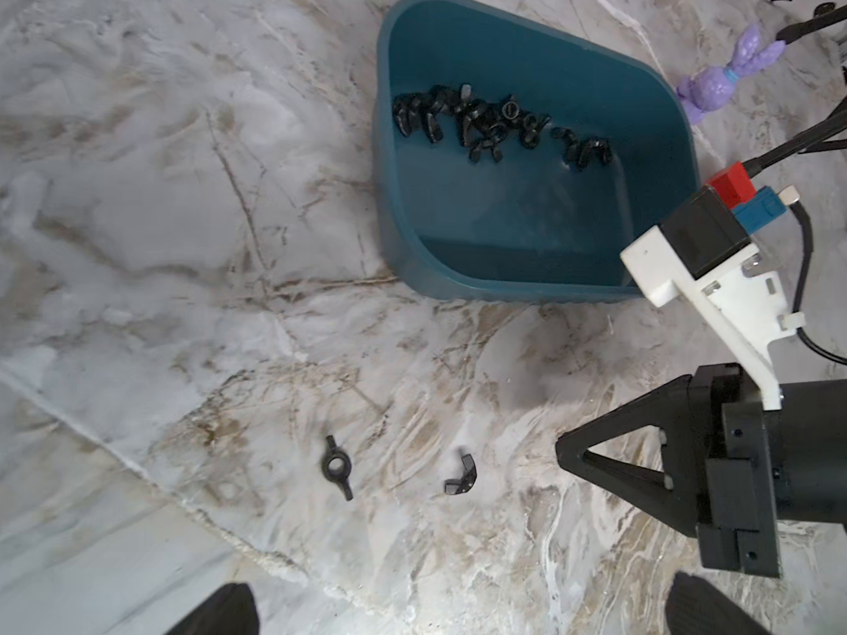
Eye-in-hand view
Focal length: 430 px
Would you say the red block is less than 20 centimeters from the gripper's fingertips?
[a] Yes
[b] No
b
